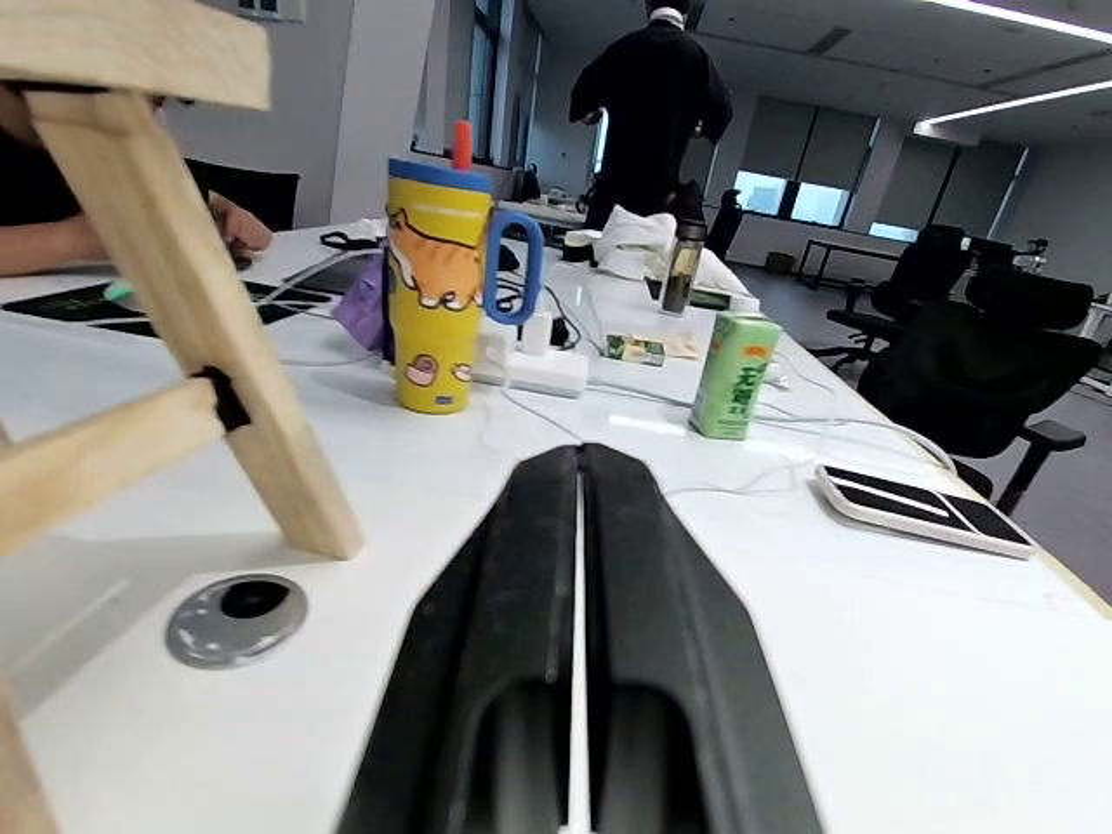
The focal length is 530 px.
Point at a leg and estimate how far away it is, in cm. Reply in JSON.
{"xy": [125, 172], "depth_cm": 16.6}
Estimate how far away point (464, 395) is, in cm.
51.0
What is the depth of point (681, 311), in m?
1.094
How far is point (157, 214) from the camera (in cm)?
17.5
